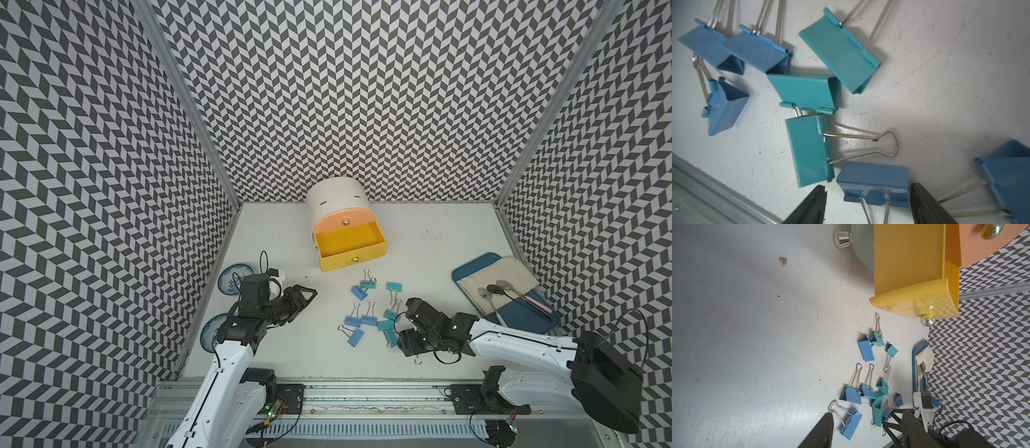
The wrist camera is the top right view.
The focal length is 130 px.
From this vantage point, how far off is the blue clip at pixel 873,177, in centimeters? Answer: 8.4 centimeters
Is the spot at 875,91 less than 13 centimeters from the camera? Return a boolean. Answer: True
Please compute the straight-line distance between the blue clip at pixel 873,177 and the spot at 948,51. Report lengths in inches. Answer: 3.4 inches
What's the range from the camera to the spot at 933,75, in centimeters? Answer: 7.6 centimeters
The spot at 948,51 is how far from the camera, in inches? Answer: 2.9 inches
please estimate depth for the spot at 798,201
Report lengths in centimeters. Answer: 12.2 centimeters
